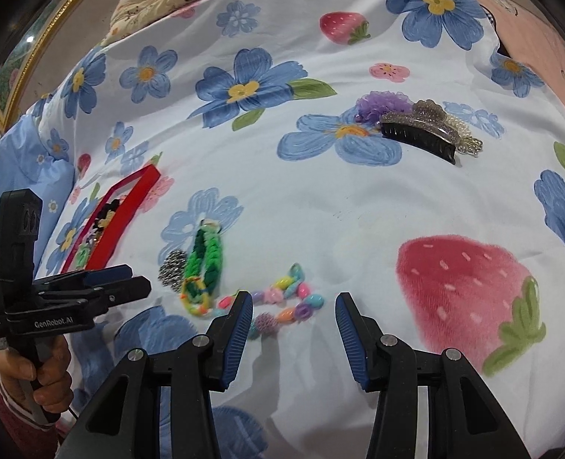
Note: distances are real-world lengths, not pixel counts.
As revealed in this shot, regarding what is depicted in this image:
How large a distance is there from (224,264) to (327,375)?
0.118 meters

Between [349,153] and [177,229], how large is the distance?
0.661 ft

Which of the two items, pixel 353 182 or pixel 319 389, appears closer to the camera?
pixel 319 389

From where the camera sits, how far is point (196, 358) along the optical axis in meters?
0.064

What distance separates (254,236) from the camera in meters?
0.192

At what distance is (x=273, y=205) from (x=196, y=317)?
11.7cm

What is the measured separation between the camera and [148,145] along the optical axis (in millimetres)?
456

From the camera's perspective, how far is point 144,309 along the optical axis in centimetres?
18.1

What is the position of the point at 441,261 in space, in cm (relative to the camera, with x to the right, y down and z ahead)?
(10.1, 2.0, 11.9)

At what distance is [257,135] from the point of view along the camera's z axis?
303mm

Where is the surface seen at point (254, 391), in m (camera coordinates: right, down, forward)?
(-0.017, 0.094, 0.108)

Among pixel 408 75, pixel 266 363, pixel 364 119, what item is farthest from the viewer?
pixel 408 75

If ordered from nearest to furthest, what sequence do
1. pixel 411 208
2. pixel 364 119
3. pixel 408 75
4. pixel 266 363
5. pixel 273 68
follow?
1. pixel 266 363
2. pixel 411 208
3. pixel 364 119
4. pixel 408 75
5. pixel 273 68

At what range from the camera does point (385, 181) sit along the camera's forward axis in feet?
0.578

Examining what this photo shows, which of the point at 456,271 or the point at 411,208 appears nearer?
the point at 456,271

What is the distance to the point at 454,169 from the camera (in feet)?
0.530

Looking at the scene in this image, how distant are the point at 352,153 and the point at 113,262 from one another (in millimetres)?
334

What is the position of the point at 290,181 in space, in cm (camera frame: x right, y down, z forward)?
(0.7, -4.7, 21.8)

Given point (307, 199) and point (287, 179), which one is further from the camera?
point (287, 179)

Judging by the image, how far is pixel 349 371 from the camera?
0.330 ft

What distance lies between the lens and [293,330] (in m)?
0.128

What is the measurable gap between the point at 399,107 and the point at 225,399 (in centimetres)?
31.6

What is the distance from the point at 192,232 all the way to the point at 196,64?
48.0 centimetres
